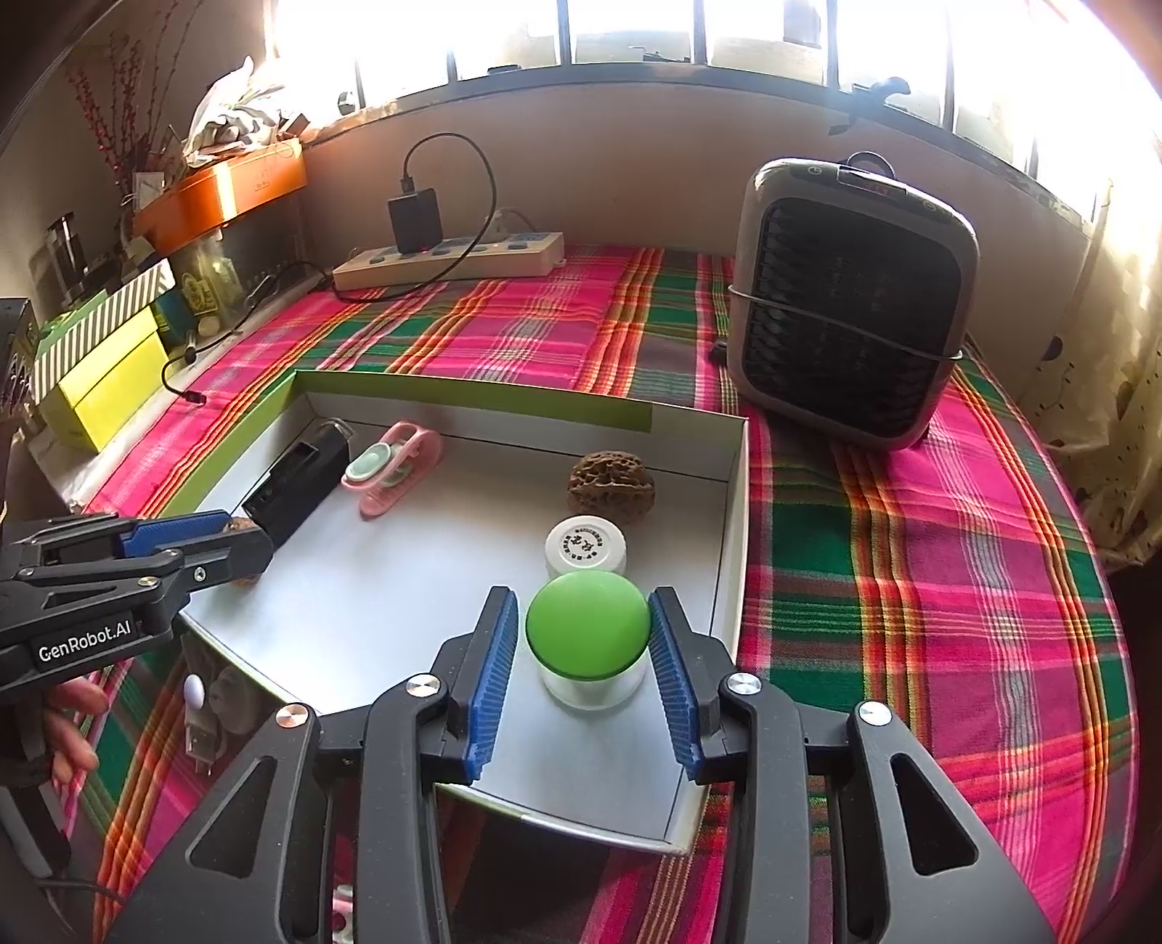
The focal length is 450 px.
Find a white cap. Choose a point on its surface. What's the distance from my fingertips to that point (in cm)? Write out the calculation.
Where the fingertips would meet: at (581, 610), depth ≈ 12.9 cm
White cap: at (587, 542), depth ≈ 14.5 cm
Forward = object depth - fingertip depth = 14.5 - 12.9 = 1.6 cm
Right of the fingertips ≈ 0.2 cm
Down from the fingertips ≈ -1.8 cm
Total distance = √(forward² + right² + down²) = √(1.6² + 0.2² + (-1.8)²) = 2.4 cm
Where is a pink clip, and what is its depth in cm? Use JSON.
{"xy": [421, 447], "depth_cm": 19.0}
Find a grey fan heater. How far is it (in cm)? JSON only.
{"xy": [853, 266], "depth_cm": 14.4}
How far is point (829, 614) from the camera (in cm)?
14.0
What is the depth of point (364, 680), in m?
0.13
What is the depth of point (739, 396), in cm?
23.0
